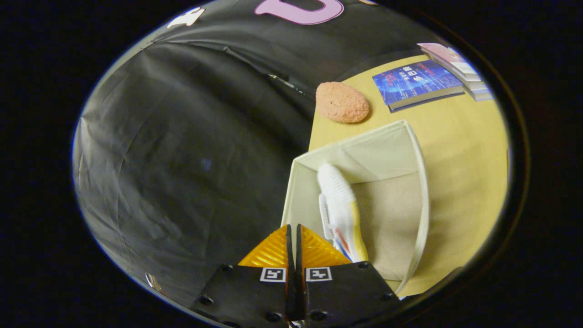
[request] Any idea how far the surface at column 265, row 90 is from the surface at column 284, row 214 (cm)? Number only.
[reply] 59.1
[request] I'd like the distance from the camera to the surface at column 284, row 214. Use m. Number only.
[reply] 0.211
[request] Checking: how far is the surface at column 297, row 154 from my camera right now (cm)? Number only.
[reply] 63.1
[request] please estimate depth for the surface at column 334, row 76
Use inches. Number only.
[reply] 21.7
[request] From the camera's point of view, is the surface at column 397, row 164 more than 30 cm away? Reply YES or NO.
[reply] NO
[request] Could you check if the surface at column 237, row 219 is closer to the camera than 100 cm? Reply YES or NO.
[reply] YES
